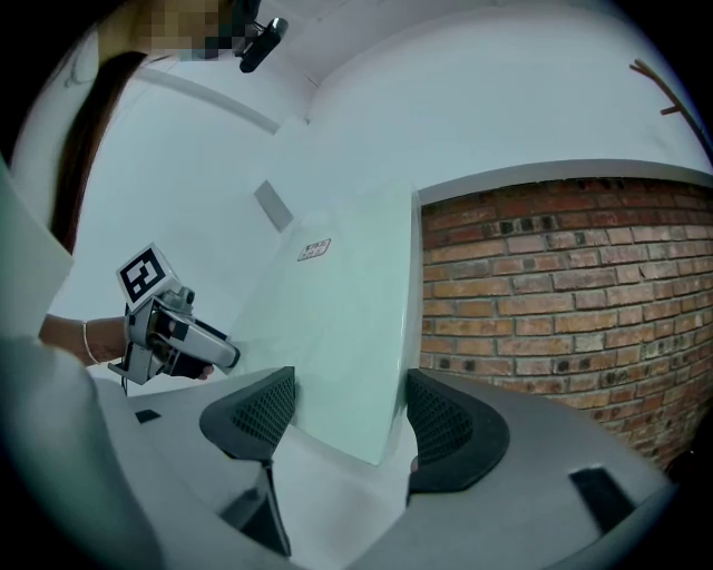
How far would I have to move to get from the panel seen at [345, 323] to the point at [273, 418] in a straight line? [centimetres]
6.6 cm
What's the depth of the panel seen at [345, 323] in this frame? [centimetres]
10.3 cm
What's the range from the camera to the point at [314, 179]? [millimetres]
728 mm
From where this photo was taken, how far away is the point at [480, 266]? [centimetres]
43.5 cm
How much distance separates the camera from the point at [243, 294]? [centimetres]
62.8 cm
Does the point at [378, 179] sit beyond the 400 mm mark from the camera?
yes
